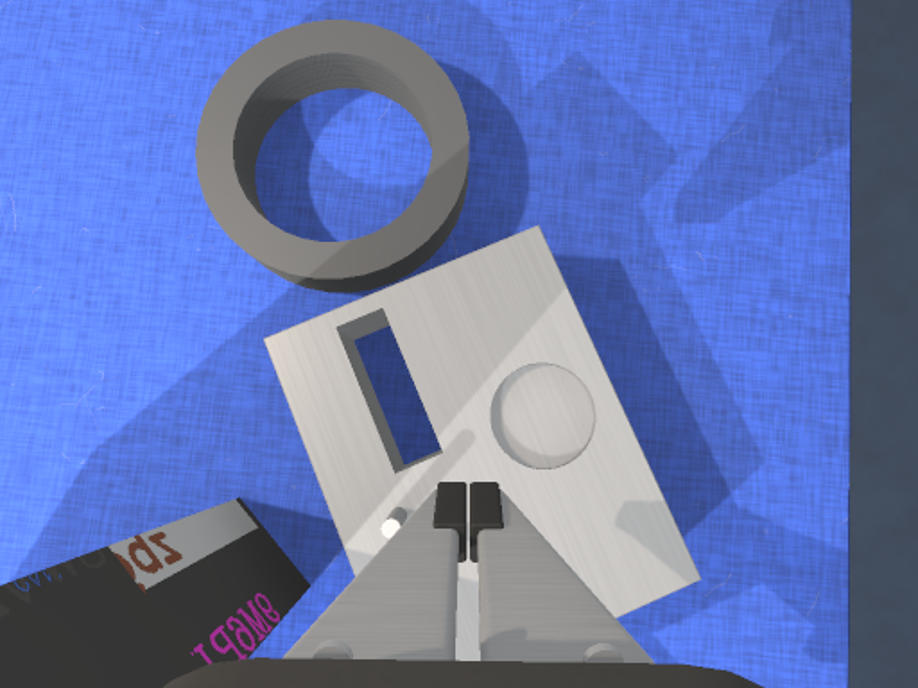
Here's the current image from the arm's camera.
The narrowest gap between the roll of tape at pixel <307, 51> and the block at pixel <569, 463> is 1.0 cm.
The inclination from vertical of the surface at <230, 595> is 0°.
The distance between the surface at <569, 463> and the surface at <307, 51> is 18.4 cm.
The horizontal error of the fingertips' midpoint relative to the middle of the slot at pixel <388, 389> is 3.9 cm.
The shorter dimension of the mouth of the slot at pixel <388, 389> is 1.8 cm.
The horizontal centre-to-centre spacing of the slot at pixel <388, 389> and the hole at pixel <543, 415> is 5.3 cm.
